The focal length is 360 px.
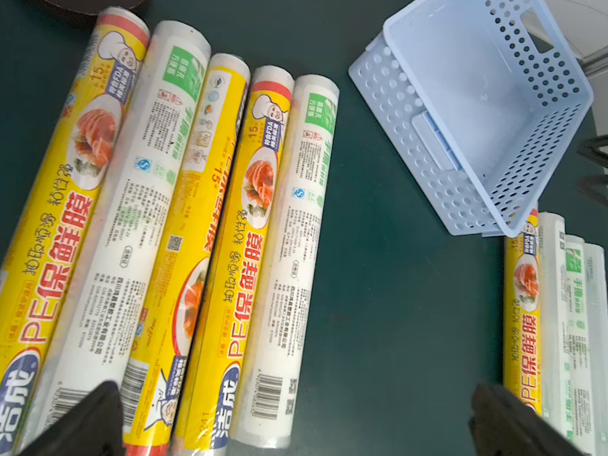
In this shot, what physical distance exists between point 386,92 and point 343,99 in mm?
49

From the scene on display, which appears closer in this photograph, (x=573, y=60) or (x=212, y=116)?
(x=212, y=116)

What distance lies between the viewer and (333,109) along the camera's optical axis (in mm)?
346

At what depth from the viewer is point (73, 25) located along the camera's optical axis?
279mm

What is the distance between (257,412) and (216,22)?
324 mm

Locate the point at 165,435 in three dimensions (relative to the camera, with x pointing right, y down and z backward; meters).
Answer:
(-0.093, 0.129, -0.252)

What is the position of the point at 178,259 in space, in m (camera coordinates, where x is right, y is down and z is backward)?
(-0.090, 0.021, -0.263)

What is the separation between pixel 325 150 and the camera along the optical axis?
332mm

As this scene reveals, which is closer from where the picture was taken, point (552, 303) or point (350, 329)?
point (350, 329)

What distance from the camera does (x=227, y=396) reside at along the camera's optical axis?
0.893ft

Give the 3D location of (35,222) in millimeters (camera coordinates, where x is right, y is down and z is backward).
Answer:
(-166, -4, -224)

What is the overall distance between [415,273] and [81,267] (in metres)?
0.327

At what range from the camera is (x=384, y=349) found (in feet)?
1.260

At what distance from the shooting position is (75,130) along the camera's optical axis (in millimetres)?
239

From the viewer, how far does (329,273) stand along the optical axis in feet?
1.203

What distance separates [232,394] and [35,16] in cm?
30.8

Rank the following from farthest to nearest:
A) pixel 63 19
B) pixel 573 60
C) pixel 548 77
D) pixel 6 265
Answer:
pixel 548 77 > pixel 573 60 > pixel 63 19 > pixel 6 265

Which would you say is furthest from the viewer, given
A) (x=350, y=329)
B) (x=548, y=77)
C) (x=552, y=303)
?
(x=548, y=77)

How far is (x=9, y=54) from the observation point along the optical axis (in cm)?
25.8

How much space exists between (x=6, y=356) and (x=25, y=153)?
131mm

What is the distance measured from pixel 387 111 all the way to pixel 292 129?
0.127 meters

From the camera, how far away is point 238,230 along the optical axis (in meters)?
0.291

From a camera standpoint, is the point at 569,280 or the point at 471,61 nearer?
the point at 569,280
